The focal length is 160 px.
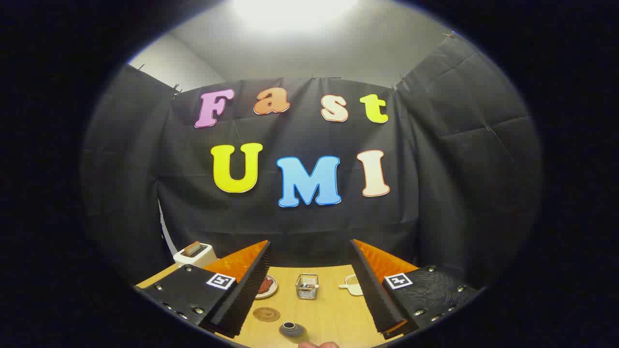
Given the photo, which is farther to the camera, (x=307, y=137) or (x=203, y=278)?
(x=307, y=137)

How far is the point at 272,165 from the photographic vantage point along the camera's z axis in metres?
0.782

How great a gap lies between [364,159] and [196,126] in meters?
1.057

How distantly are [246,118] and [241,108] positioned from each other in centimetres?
10.2

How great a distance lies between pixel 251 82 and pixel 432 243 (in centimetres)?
156.9

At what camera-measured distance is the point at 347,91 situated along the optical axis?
85.1 cm

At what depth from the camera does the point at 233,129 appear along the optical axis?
78.2 centimetres

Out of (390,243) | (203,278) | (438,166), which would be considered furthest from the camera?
(390,243)

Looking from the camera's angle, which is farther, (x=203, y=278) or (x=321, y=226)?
(x=321, y=226)

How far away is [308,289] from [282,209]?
1.502 feet

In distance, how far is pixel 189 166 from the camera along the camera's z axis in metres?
0.740

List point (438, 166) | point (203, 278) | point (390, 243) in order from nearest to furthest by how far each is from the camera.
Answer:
point (203, 278)
point (438, 166)
point (390, 243)

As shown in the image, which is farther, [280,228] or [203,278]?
[280,228]

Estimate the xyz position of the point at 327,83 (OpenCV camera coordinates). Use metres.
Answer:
(0.095, -0.725, 0.849)

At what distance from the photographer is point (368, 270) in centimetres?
8.7

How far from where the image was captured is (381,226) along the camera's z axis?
783 millimetres

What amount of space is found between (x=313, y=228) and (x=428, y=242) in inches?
26.02

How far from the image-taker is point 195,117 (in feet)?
2.506

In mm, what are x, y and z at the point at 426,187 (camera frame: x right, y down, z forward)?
(629, 48, 719)

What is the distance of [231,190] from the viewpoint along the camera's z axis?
755mm

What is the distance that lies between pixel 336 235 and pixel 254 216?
17.31 inches

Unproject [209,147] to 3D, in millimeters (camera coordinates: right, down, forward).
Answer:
(-604, -221, 763)

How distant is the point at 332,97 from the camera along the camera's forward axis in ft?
2.741
